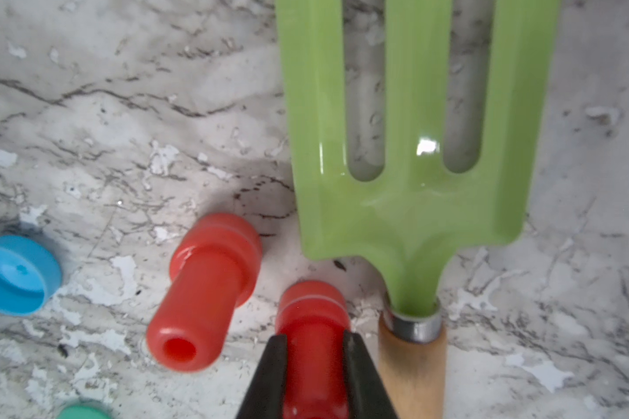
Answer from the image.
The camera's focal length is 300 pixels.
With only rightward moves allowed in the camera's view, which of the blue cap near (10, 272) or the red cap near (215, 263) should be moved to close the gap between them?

The blue cap

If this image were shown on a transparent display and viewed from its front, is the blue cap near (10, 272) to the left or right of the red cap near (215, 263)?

Left

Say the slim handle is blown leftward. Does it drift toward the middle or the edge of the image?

The middle

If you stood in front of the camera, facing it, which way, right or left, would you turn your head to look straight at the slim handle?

Left

